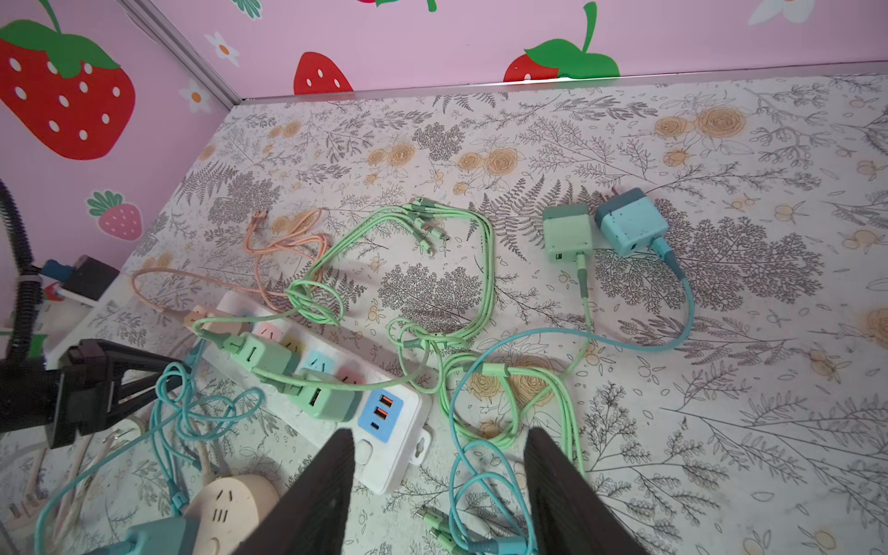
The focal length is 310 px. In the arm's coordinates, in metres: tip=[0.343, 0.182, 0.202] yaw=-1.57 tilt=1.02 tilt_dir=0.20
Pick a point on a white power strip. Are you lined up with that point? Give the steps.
White power strip: pixel (380, 457)
Where the gripper would land, going straight down: (506, 455)
Offset right in the picture ≈ -0.099 m
Offset up in the picture ≈ 0.000 m
Picture right, in the arm's axes = (cos(yaw), sin(yaw)) = (cos(-1.57), sin(-1.57)) = (0.001, -1.000)
Picture up, in the arm's axes = (-sin(yaw), cos(yaw)) = (1.000, 0.001)
Move = offset right * picture right + offset up * picture up = -0.099 * (0.001, -1.000) + 0.000 * (1.000, 0.001) = (0.000, 0.099) m
Target = tip + move = (0.343, 0.182) + (0.000, 0.099) = (0.343, 0.281) m
Length of the move = sqrt(0.000^2 + 0.099^2) = 0.099 m
Lined up (within 0.02 m)? 0.099 >= 0.02, so no
